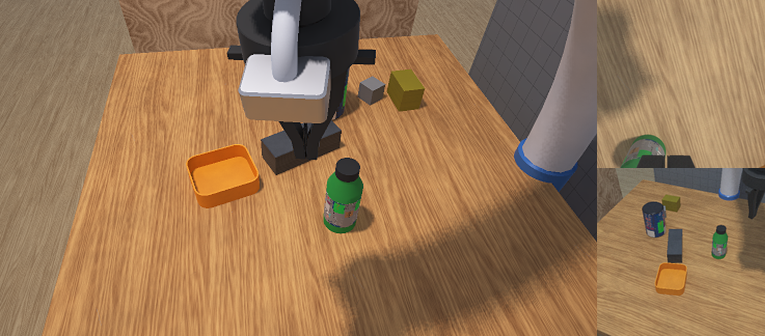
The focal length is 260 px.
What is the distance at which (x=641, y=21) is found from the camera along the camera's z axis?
0.313 meters

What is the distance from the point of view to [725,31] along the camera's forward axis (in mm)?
313

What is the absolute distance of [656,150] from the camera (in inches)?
12.03

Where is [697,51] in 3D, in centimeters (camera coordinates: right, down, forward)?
(2.0, -3.9, 31.9)

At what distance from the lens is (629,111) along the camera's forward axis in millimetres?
335

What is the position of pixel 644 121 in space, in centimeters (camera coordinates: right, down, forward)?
(-4.8, 4.9, 33.7)

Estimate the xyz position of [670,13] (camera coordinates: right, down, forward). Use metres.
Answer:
(-0.013, -0.084, 0.311)

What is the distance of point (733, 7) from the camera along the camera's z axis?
0.308 m

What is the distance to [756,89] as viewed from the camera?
326 millimetres

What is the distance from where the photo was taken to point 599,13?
31.2cm

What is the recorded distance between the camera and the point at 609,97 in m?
0.332

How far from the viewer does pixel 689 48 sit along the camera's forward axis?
0.318 meters
